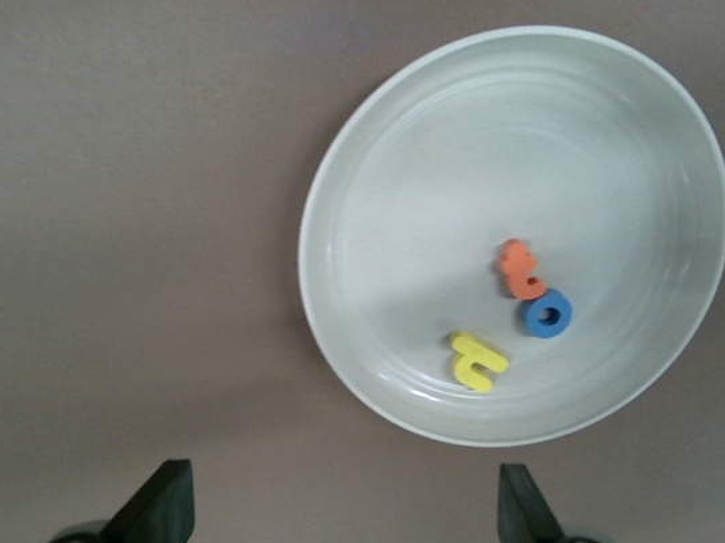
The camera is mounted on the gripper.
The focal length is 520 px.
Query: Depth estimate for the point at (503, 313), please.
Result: Its depth is about 265 mm.
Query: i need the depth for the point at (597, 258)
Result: Around 256 mm.
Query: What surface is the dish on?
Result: It is on a plain, smooth, brownish-grey surface.
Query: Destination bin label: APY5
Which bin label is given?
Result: The bin label given is APY5.
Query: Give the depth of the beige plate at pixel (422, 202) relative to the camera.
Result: The camera is 245 mm from the beige plate at pixel (422, 202).
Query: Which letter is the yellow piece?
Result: h
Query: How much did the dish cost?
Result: The photo doesn't show what the dish cost, so I can't tell.
